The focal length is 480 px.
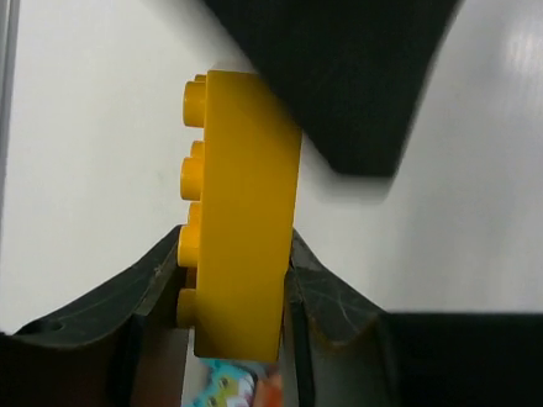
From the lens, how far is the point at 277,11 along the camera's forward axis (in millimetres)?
69

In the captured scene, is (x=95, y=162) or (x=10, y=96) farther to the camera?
(x=10, y=96)

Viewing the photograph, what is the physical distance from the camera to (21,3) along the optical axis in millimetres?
484

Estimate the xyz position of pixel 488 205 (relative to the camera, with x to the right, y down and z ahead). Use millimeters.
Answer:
(132, 1, 299)

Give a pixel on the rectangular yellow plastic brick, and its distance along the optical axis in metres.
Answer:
(244,202), 0.095 metres

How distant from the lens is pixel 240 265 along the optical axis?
9.9 cm

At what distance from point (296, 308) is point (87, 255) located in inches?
16.62

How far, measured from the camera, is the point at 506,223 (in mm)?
295

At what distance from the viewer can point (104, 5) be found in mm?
431

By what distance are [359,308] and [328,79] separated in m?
0.040

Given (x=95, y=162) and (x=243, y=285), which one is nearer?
(x=243, y=285)

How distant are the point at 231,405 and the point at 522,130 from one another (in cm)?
26.1

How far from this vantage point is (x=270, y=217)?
3.79 inches

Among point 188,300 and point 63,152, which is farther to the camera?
point 63,152

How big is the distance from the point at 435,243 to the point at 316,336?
0.868 ft

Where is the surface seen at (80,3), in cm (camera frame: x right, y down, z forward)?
(-18.3, -19.2, 44.5)

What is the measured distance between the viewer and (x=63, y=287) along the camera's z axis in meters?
0.484

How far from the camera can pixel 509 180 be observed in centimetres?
29.2
